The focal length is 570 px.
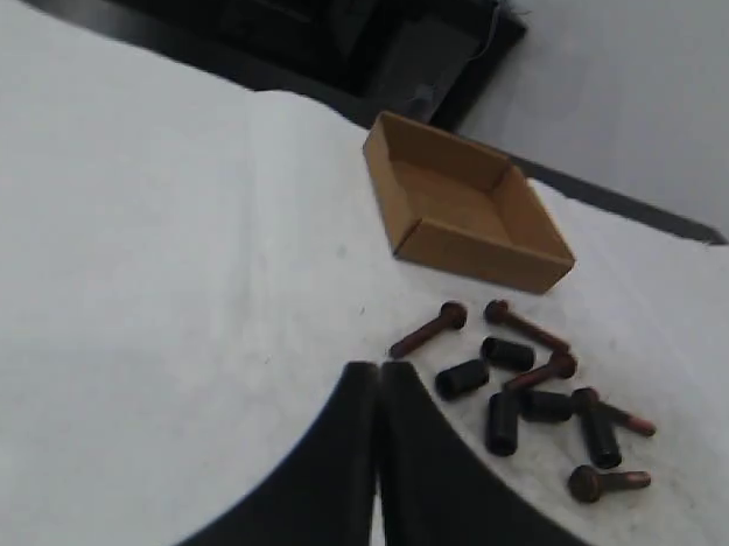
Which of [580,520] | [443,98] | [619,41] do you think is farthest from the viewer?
[443,98]

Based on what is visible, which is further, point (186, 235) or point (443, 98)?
point (443, 98)

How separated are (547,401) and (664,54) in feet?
2.99

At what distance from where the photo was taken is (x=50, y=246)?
289 millimetres

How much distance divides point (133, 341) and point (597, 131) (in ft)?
3.59

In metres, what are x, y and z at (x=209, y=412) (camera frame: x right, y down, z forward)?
(-0.070, 0.063, 0.266)

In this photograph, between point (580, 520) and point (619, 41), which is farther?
point (619, 41)

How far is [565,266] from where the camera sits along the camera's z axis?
1.512ft

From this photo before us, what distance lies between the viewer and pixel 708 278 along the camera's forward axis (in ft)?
2.35

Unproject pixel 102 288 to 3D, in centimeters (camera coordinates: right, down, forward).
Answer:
(-12.9, 0.8, 28.6)

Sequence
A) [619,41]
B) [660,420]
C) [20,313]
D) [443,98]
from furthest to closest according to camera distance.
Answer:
1. [443,98]
2. [619,41]
3. [660,420]
4. [20,313]

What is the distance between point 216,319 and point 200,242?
0.190 feet

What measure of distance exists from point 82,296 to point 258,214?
134 millimetres

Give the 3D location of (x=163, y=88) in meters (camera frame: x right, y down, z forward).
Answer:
(-0.154, -0.143, 0.441)

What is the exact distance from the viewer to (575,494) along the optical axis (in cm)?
33.8

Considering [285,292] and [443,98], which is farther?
[443,98]

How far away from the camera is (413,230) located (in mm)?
406

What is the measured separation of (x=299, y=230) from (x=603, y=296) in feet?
1.02

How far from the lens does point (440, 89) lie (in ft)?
5.16

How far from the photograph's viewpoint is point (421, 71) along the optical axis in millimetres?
1568

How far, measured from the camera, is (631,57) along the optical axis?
1085 millimetres

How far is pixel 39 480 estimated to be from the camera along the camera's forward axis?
21.5 cm

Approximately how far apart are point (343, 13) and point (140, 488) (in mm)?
1617
